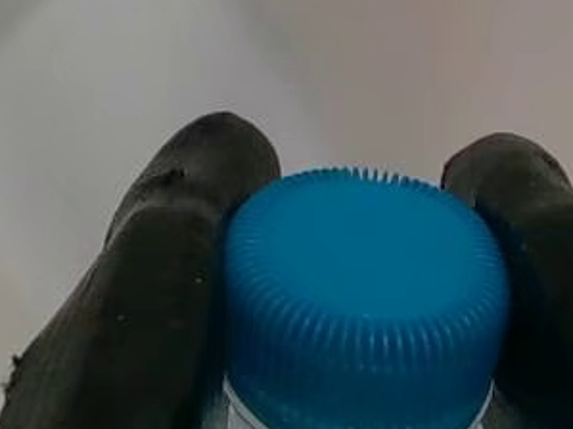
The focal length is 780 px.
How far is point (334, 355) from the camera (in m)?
0.066
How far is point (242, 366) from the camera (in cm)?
7.0
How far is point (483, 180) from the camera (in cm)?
8.4
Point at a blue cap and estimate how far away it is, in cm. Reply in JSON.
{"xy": [366, 288], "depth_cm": 6.9}
